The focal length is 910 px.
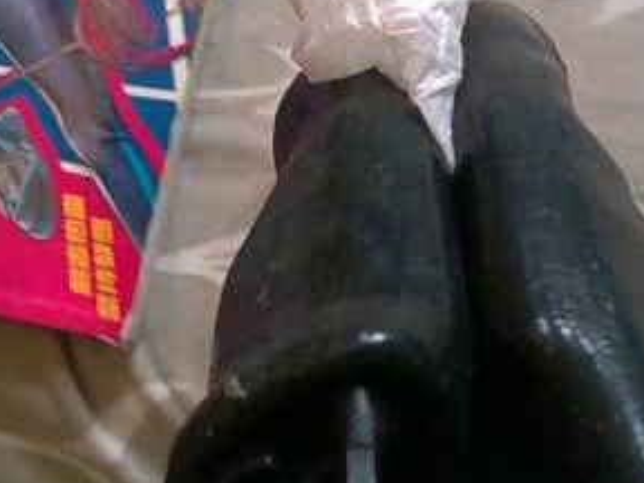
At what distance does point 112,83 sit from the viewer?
0.28m

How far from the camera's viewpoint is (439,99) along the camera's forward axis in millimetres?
70

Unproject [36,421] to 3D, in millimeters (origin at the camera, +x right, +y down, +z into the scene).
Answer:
(-91, 57, 295)

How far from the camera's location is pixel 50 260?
0.27 meters

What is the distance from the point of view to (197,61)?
0.28 metres

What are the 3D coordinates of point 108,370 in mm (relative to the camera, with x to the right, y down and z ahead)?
(-66, 39, 282)

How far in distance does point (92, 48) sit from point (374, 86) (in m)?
0.23

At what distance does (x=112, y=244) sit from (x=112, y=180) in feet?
0.07

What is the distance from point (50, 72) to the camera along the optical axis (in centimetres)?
27.9

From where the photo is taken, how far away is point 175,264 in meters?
0.27

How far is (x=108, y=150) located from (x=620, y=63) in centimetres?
16.6

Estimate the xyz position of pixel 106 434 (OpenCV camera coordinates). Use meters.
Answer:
(-0.068, 0.060, 0.292)

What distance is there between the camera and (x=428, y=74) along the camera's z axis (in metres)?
0.07

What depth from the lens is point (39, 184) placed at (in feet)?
0.91

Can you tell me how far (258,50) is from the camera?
289 millimetres
